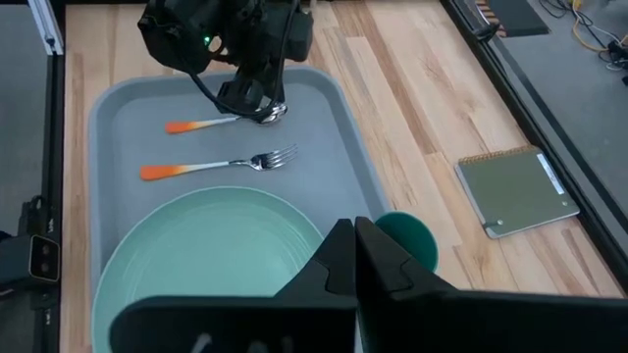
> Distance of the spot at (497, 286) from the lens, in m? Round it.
~0.44 m
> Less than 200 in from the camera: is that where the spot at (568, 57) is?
yes
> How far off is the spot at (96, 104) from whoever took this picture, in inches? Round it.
~17 in
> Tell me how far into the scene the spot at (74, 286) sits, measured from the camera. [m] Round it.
~0.35 m
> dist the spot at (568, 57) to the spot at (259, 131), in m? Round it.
~2.70 m
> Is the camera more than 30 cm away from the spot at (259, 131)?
yes
